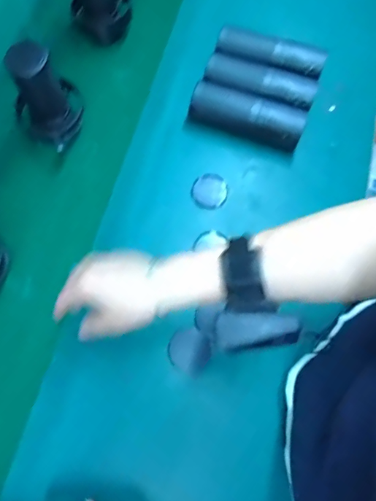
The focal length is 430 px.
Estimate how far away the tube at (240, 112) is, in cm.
63.2
